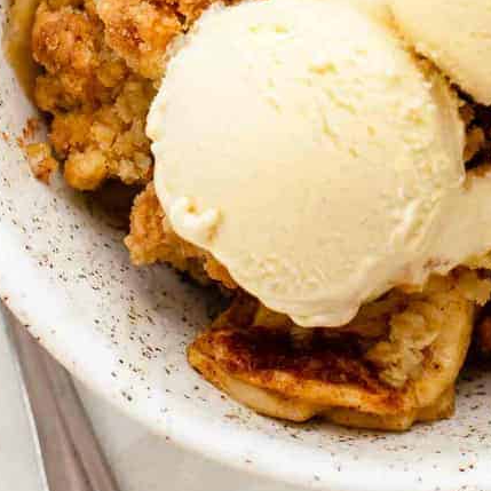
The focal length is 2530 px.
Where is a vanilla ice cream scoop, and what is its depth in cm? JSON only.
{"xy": [317, 156], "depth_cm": 33.5}
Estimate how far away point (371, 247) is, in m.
0.34
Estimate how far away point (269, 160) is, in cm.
33.6
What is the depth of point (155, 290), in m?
0.37
